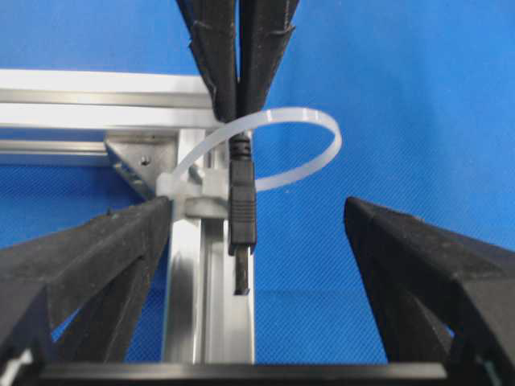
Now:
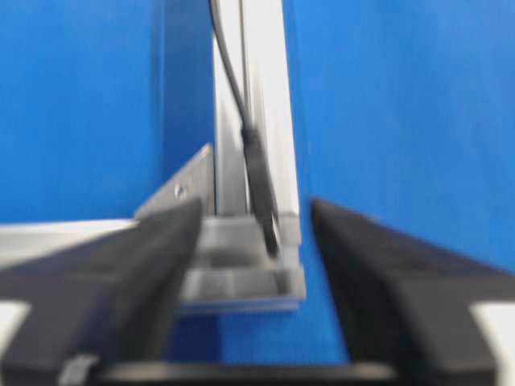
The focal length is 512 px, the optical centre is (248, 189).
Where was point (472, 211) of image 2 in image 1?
out of view
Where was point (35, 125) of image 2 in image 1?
out of view
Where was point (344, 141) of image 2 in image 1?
out of view
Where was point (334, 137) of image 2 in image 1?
out of view
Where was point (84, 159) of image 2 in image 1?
out of view
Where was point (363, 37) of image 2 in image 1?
out of view
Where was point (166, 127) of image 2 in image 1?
out of view
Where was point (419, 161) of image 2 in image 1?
out of view
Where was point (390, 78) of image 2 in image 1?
out of view
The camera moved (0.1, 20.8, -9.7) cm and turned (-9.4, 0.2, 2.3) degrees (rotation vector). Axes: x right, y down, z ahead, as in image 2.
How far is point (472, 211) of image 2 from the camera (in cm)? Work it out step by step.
Same point in image 1: out of view, so can't triangulate
Depth ≈ 22.3 cm
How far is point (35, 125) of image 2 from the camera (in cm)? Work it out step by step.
Same point in image 1: out of view, so can't triangulate
Depth ≈ 22.7 cm
